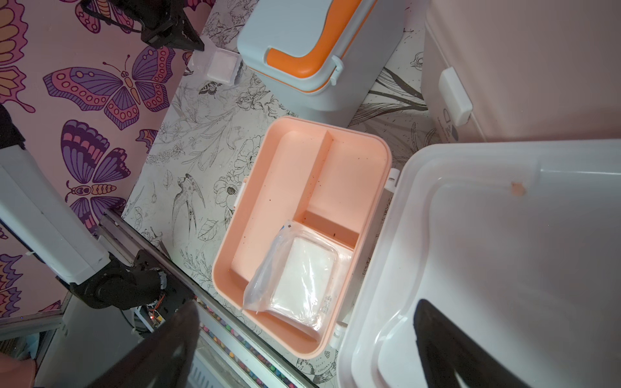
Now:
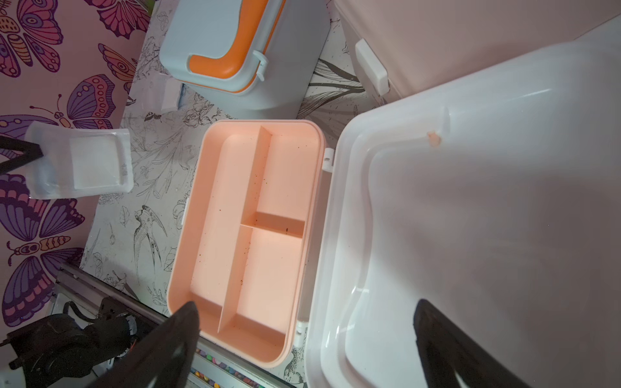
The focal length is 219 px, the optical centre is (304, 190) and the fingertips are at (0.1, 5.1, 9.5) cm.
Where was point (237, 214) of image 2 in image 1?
[290, 210]
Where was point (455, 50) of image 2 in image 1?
[555, 106]
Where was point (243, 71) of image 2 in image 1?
[319, 74]
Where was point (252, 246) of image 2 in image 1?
[296, 241]
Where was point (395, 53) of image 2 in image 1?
[489, 92]
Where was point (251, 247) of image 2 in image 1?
[296, 242]
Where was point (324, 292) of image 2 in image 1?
[366, 304]
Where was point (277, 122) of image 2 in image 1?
[345, 131]
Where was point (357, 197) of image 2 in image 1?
[417, 220]
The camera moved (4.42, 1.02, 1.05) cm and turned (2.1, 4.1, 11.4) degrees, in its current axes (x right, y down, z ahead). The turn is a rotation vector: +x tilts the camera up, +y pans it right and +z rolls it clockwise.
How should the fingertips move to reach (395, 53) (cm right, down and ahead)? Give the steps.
Match in image 1: (489, 92)
Lens distortion: small
Corrected for the turn = (489, 92) rotated by (-2.1, -4.1, -11.4) degrees = (441, 76)
Shift in x = 441 - 395 = 46 px
Pixels from centre = 441 - 304 = 137 px
Depth = (focal length · move right - pixels from centre · move ahead) / shift = (219 · 4.42 - 137 · 1.05) / 46 = (967.98 - 143.85) / 46 = 824.13 / 46 = 17.9 cm
Right of the camera ≈ 7.5 cm
Down from the camera ≈ -10.5 cm
From the fingertips = (right, down, depth) - fingertips = (7.5, -10.5, 17.9) - (0.1, 5.1, 9.5) = (7.4, -15.6, 8.4) cm
Between the fingers? no
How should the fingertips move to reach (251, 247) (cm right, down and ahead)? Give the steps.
Match in image 1: (296, 242)
Lens distortion: small
Corrected for the turn = (296, 242) rotated by (-2.1, -4.1, -11.4) degrees = (292, 253)
Shift in x = 292 - 251 = 41 px
Pixels from centre = 292 - 304 = -12 px
Depth = (focal length · move right - pixels from centre · move ahead) / shift = (219 · 4.42 - (-12) · 1.05) / 41 = (967.98 - (-12.6)) / 41 = 980.58 / 41 = 23.9 cm
Right of the camera ≈ -5.8 cm
Down from the camera ≈ 5.8 cm
From the fingertips = (right, down, depth) - fingertips = (-5.8, 5.8, 23.9) - (0.1, 5.1, 9.5) = (-5.9, 0.7, 14.4) cm
Between the fingers? no
